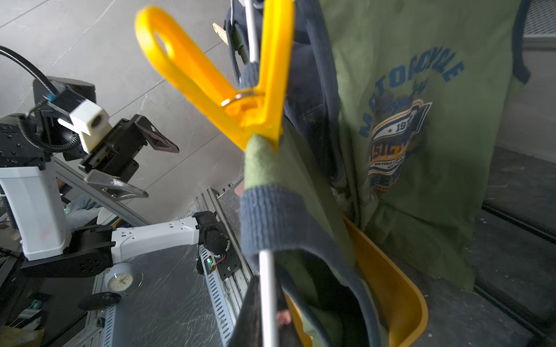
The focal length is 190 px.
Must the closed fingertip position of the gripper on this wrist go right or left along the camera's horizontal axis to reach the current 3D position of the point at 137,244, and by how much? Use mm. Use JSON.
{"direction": "left", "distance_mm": 305}

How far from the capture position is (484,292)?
357mm

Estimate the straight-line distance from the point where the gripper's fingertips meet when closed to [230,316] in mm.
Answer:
518

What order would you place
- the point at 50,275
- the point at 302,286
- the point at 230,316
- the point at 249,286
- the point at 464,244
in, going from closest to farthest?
the point at 249,286, the point at 302,286, the point at 50,275, the point at 464,244, the point at 230,316

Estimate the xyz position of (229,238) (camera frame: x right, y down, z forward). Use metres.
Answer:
(-0.132, 0.205, 0.665)

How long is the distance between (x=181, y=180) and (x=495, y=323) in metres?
0.916

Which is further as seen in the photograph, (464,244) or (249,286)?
(464,244)

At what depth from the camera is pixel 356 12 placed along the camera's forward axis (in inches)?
8.35

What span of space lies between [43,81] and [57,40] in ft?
1.261

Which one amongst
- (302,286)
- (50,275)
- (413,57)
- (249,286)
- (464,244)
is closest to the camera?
(249,286)

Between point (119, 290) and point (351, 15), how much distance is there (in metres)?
0.919

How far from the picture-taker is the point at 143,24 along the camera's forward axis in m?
0.076

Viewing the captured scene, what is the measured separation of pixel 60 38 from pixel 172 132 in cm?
33.3

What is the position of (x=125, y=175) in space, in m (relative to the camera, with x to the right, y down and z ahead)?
(-0.246, 0.002, 0.336)

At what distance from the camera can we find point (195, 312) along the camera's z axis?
1.812ft

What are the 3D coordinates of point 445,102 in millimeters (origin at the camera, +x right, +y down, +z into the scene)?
(310, -117, 339)

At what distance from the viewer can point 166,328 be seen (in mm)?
556

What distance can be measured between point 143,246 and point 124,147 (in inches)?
10.03

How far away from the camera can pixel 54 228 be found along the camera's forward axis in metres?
0.355

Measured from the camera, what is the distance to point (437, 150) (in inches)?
15.44

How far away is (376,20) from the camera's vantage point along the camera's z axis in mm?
222

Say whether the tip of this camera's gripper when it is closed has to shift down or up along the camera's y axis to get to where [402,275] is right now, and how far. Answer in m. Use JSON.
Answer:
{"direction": "down", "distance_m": 0.127}

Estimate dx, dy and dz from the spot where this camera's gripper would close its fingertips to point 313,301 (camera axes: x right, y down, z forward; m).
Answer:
(0.038, 0.052, 0.071)

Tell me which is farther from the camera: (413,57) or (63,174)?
(63,174)

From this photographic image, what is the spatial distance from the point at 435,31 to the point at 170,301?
0.831 metres

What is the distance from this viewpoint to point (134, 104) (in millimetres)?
617

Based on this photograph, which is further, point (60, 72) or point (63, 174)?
point (63, 174)
